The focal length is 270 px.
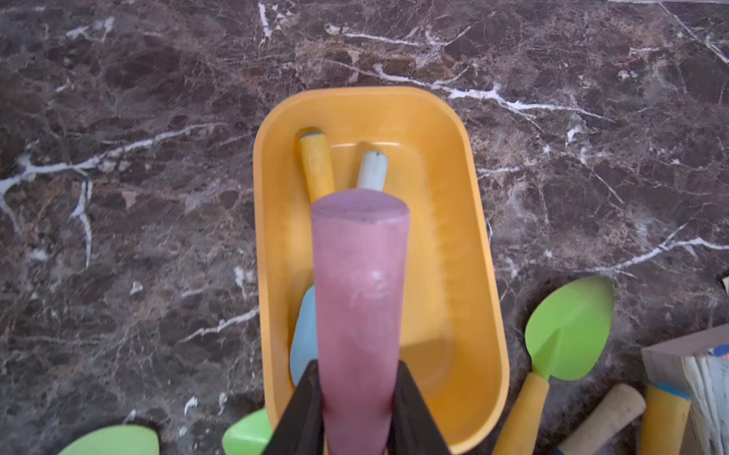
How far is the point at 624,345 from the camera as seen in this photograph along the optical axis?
28.0 cm

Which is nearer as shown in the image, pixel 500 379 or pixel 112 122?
pixel 500 379

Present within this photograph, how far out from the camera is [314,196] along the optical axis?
0.227 metres

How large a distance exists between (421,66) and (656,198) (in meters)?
0.295

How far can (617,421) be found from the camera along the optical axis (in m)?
0.248

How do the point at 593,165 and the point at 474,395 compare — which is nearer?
the point at 474,395

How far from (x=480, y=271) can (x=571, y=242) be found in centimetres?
15.3

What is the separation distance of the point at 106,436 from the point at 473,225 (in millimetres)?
319

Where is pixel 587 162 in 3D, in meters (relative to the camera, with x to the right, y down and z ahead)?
(0.245, -0.068, 0.304)

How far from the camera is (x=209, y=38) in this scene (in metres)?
0.267

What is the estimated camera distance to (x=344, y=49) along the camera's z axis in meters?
0.285

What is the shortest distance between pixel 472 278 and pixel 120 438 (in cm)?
29.6

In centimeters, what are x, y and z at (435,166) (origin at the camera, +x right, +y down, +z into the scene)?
(6.5, -5.3, 25.2)

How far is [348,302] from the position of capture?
0.202 feet

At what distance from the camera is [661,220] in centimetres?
30.6

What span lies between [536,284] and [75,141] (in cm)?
45.3

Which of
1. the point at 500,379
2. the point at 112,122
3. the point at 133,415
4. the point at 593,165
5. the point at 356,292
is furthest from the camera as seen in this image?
the point at 593,165

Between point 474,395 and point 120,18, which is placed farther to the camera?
point 120,18

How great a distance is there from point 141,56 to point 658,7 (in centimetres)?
61.2

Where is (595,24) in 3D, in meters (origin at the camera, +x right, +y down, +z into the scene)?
(0.282, -0.233, 0.335)

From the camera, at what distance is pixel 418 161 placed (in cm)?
26.8

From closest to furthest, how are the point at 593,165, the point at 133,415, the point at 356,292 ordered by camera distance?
the point at 356,292 < the point at 133,415 < the point at 593,165

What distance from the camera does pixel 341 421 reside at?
0.244 ft
